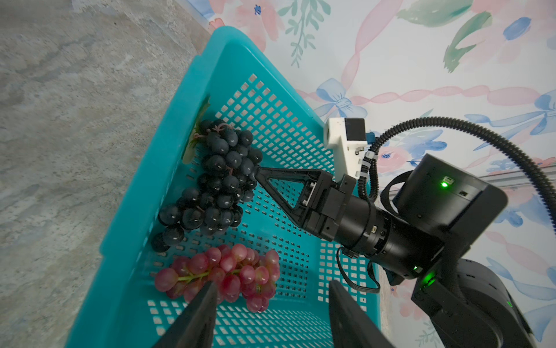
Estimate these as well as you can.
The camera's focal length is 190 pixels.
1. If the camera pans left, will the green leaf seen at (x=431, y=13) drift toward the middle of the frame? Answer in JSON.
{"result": "no"}
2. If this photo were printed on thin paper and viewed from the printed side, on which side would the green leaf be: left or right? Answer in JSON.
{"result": "right"}
